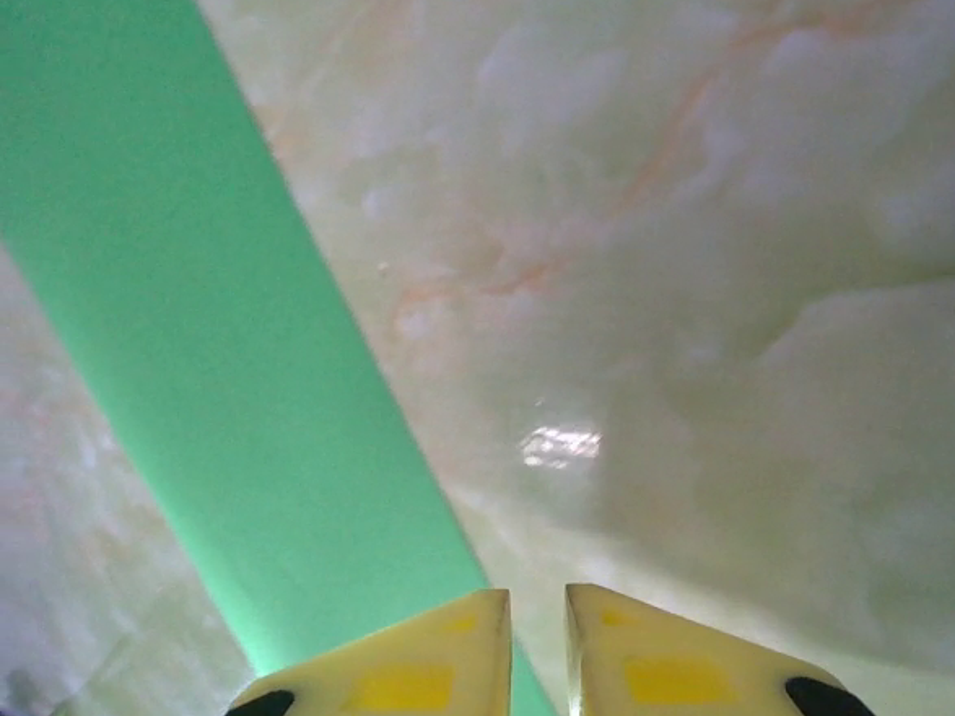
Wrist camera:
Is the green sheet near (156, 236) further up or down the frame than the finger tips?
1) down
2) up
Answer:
2
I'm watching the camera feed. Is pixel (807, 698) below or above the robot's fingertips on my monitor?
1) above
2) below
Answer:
2
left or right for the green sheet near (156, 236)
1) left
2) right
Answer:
1
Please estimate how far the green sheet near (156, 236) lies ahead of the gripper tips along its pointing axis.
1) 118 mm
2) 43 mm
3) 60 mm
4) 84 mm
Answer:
3
